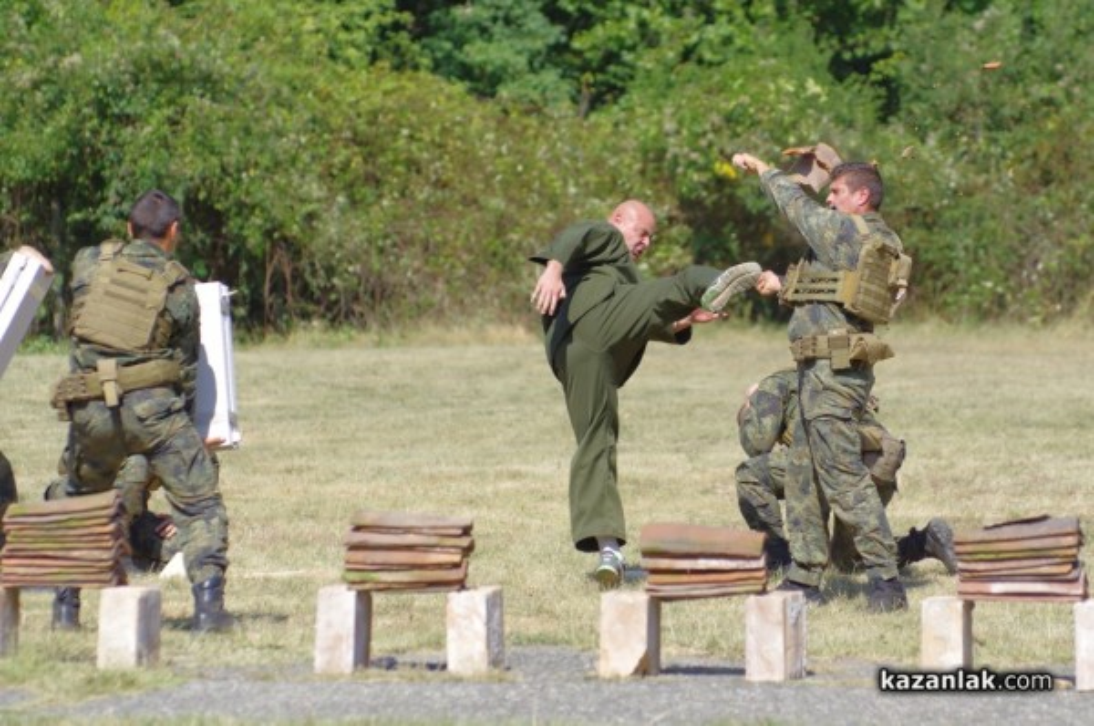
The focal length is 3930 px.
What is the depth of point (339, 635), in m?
13.812
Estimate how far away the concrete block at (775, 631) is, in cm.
1356.4
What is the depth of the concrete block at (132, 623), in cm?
1378.7
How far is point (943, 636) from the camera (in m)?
13.750
